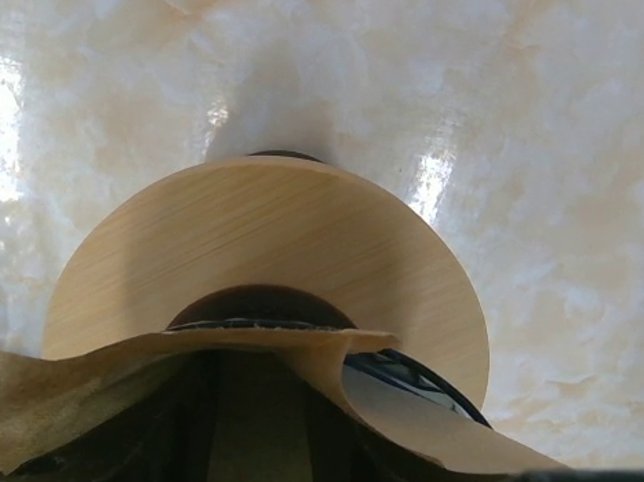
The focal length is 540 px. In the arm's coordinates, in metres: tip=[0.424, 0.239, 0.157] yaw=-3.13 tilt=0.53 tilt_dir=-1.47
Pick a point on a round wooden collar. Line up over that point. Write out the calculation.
Round wooden collar: at (305, 226)
Where the gripper would land: (256, 360)
Offset right in the picture ≈ 0.012 m
Offset up in the picture ≈ 0.042 m
Picture right, in the arm's axes = (cos(yaw), sin(yaw)) = (cos(-3.13), sin(-3.13)) = (-1.000, -0.012)
Picture up, in the arm's axes = (-sin(yaw), cos(yaw)) = (0.012, -1.000)
Move = offset right × picture right + offset up × picture up = 0.012 × (-1.000, -0.012) + 0.042 × (0.012, -1.000) = (-0.011, -0.042) m
New position = tip + move = (0.424, 0.239) + (-0.011, -0.042) = (0.413, 0.197) m
Length of the move = √((-0.011)² + (-0.042)²) = 0.043 m
Already lined up (within 0.02 m)? 0.043 ≥ 0.02, so no
